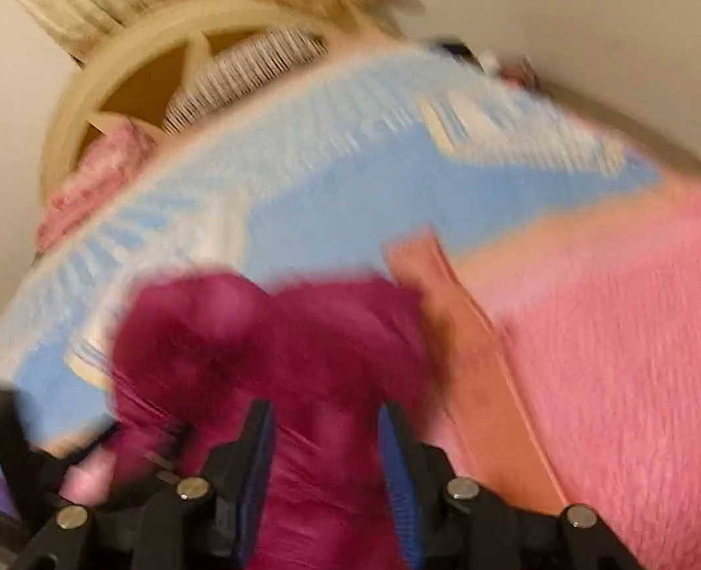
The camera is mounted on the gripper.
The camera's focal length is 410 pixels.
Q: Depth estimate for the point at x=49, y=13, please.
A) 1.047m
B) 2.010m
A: A
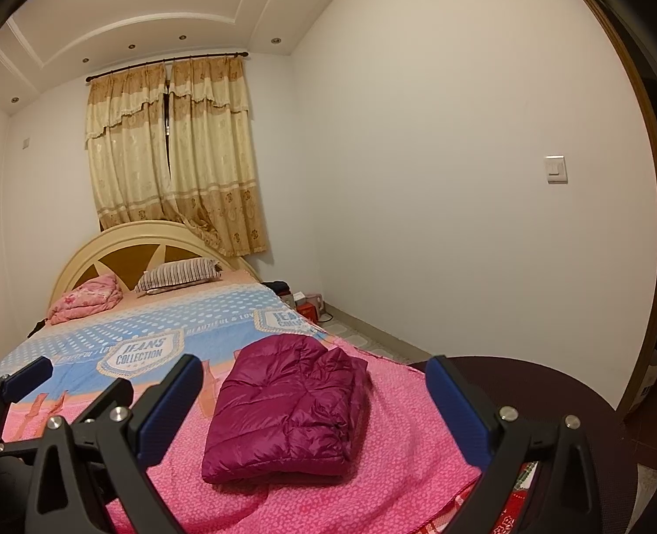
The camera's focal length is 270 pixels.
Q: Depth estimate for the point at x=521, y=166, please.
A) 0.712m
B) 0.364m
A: A
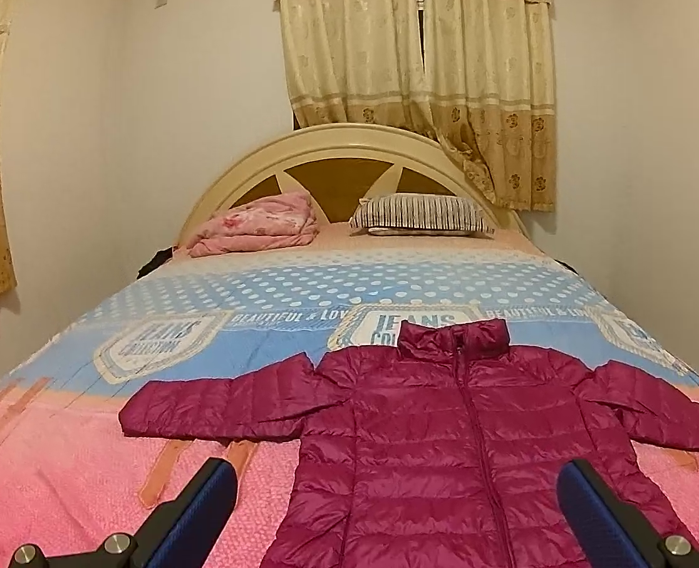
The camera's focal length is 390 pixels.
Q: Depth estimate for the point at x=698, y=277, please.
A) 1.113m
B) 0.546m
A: A
